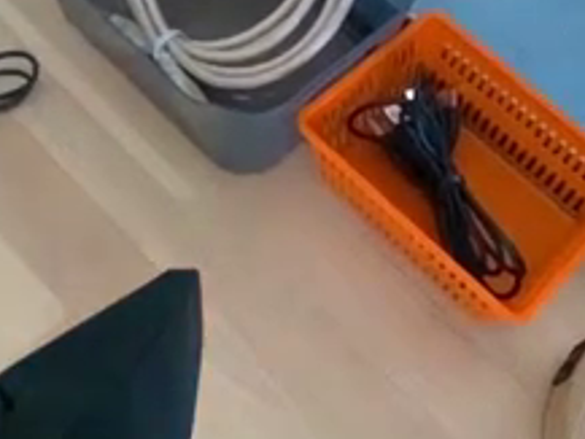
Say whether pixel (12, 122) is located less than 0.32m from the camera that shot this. No.
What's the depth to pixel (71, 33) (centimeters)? 52.7cm.
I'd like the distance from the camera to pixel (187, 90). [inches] 19.6in.
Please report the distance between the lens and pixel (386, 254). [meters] 0.484m.
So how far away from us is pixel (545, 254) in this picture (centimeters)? 48.2cm.
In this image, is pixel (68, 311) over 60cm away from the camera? No.
